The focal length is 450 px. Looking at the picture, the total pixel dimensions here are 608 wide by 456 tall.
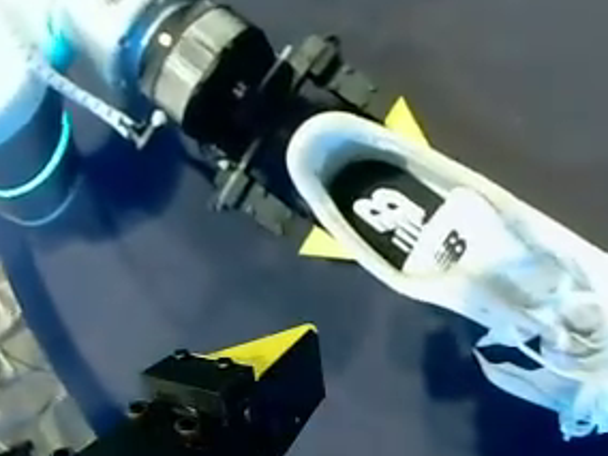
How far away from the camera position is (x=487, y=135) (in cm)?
29.8

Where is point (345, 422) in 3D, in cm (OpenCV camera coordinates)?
(2.1, 14.4, 31.6)

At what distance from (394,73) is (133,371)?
36.1cm

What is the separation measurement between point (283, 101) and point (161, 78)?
0.08 meters

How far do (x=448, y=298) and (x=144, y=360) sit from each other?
1.021 ft

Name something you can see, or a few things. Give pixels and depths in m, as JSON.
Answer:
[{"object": "shoe", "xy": [454, 255], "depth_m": 0.206}]

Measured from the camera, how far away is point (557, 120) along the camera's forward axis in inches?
10.93

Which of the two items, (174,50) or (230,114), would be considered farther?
(230,114)

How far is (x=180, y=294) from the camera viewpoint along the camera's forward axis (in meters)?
0.39

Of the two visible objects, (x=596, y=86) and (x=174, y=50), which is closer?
(x=174, y=50)

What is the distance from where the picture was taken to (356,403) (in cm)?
31.4

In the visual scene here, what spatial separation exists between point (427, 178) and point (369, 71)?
13.0 centimetres

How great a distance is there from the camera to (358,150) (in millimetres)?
264

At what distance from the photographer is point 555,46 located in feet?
0.93

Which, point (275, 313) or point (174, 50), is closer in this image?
point (174, 50)

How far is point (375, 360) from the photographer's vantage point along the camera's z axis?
312mm

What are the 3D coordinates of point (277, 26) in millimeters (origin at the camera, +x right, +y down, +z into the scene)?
(-35, -178, 388)

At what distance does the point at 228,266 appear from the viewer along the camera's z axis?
0.37 metres
